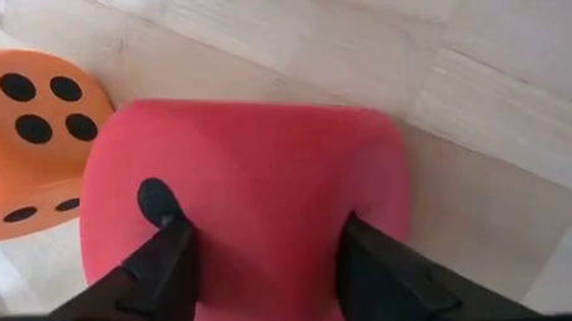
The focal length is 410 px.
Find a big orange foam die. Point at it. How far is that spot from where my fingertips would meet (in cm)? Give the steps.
Where the fingertips would meet: pixel (269, 230), depth ≈ 10.9 cm
Big orange foam die: pixel (17, 108), depth ≈ 18.5 cm
Ahead = object depth − fingertip depth = 18.5 − 10.9 = 7.6 cm
Right of the fingertips ≈ -10.7 cm
Down from the fingertips ≈ -4.2 cm
Distance = √(ahead² + right² + down²) = √(7.6² + (-10.7)² + (-4.2)²) = 13.8 cm
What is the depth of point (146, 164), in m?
0.101
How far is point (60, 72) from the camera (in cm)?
20.7
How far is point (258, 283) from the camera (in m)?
0.084
